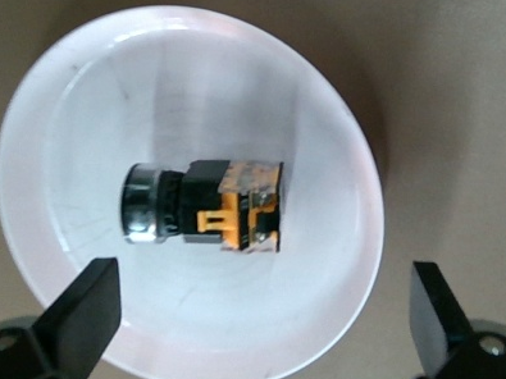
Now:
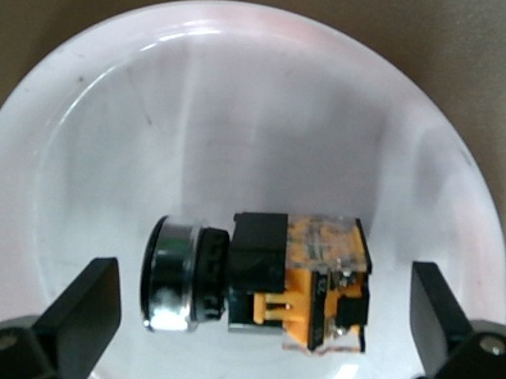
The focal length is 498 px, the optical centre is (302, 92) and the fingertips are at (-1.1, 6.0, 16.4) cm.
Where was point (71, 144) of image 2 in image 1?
[70, 114]
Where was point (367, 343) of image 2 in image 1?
[281, 245]
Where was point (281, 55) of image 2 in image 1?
[218, 44]
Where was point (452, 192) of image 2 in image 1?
[346, 140]
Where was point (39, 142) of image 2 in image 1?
[46, 115]
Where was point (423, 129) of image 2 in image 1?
[323, 96]
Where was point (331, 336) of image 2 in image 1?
[256, 241]
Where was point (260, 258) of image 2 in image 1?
[203, 187]
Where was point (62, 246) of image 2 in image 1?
[68, 193]
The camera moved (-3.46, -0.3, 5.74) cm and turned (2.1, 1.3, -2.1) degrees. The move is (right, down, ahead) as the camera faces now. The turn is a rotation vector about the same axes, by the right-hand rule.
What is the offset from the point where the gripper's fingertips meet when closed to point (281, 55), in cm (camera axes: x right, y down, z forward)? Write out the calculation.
Same point in image 1: (218, 44)
Lens distortion: small
Without the rotation = (218, 44) rotated by (-2.1, -1.3, 2.1) degrees = (208, 59)
Parallax in x = 208 - 281 = -73 px
Pixels from centre = 208 - 302 = -94 px
Depth = (focal length × move right - pixels from centre × move ahead) / parallax = (498 × (-3.46) - (-94) × 5.74) / (-73) = (-1723.08 - (-539.56)) / (-73) = -1183.52 / (-73) = 16.2 cm
Right of the camera = (x - centre x) × depth / focal length = (281 - 302) × 16.2 / 498 = -0.7 cm
Down from the camera = (y - centre y) × depth / focal length = (55 - 92) × 16.2 / 498 = -1.2 cm
From the fingertips = (right, down, depth) - fingertips = (-0.7, -1.2, 16.2) - (-1.1, 6.0, 16.4) = (0.4, -7.2, -0.2) cm
Between the fingers? no
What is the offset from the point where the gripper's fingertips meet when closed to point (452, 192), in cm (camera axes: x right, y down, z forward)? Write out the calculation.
Same point in image 1: (346, 140)
Lens distortion: small
Without the rotation = (346, 140) rotated by (-2.1, -1.3, 2.1) degrees = (333, 160)
Parallax in x = 333 - 452 = -119 px
Pixels from centre = 333 - 302 = 31 px
Depth = (focal length × move right - pixels from centre × move ahead) / parallax = (498 × (-3.46) - 31 × 5.74) / (-119) = (-1723.08 - 177.94) / (-119) = -1901.02 / (-119) = 16.0 cm
Right of the camera = (x - centre x) × depth / focal length = (452 - 302) × 16.0 / 498 = 4.8 cm
Down from the camera = (y - centre y) × depth / focal length = (192 - 92) × 16.0 / 498 = 3.2 cm
From the fingertips = (right, down, depth) - fingertips = (4.8, 3.2, 16.0) - (-1.1, 6.0, 16.4) = (5.9, -2.8, -0.4) cm
Between the fingers? no
